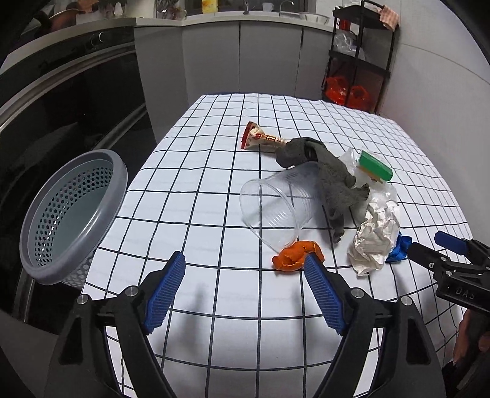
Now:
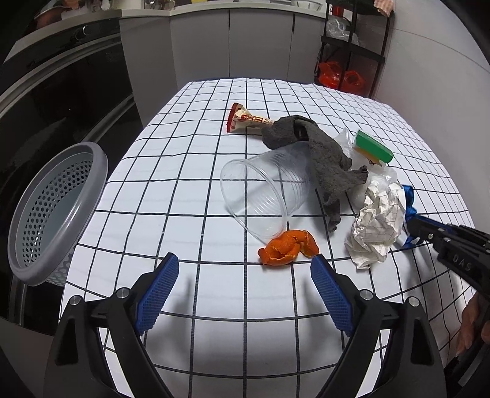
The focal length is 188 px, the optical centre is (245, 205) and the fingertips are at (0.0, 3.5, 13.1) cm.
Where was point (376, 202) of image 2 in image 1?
[375, 217]
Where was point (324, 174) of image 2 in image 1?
[330, 192]
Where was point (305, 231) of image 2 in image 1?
[312, 242]
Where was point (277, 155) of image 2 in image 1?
[289, 175]
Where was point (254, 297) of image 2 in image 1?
[268, 298]
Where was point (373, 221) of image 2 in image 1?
[371, 233]
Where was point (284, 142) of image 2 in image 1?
[295, 161]
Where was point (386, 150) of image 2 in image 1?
[386, 169]
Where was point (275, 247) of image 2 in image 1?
[287, 255]
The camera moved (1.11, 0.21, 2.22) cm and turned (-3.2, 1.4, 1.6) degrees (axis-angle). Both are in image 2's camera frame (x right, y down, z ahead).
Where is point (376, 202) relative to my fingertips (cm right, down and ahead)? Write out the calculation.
Match in image 1: (375, 217)
Lens distortion: too large to triangulate
Depth by eye ≈ 12.1 cm
Right of the camera ≈ 10.2 cm
Down from the camera ≈ -0.2 cm
Offset = (right, down, depth) - fingertips = (10.2, -0.2, 12.1) - (0.0, 3.5, 13.1) = (10.2, -3.7, -1.0) cm
Between the fingers? no
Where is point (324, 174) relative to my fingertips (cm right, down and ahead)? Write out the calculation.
Match in image 1: (330, 192)
Lens distortion: small
Without the rotation = (330, 192) rotated by (3.2, -1.4, -1.6) degrees = (324, 179)
Shift in y = 179 - 174 = 5 px, too small to triangulate
Depth by eye ≈ 14.2 cm
Right of the camera ≈ 6.4 cm
Down from the camera ≈ -2.5 cm
Offset = (right, down, depth) - fingertips = (6.4, -2.5, 14.2) - (0.0, 3.5, 13.1) = (6.4, -6.0, 1.1) cm
Between the fingers? no
